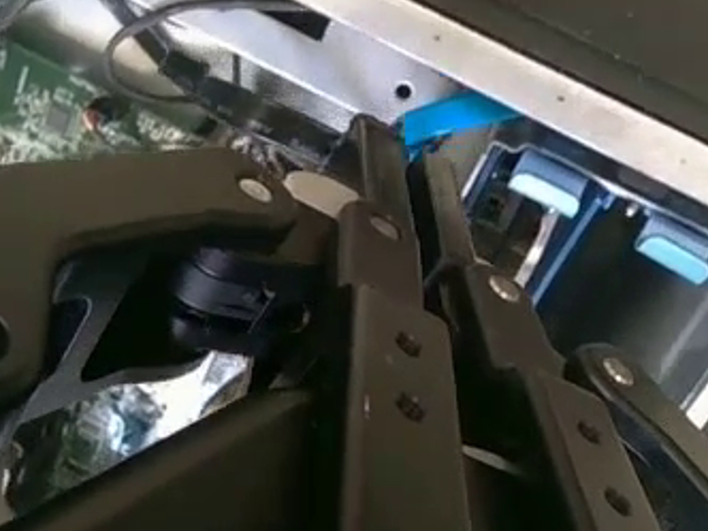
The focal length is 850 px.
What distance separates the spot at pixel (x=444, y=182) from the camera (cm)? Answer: approximately 15.4 centimetres
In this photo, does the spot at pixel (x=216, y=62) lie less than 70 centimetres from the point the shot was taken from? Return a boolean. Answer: true
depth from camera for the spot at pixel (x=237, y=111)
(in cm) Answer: approximately 34.8 centimetres
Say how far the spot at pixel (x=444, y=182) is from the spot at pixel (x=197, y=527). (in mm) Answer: approximately 95 millimetres
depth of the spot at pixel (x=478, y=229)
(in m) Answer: approximately 0.203 metres
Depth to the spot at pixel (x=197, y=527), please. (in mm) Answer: approximately 71 millimetres
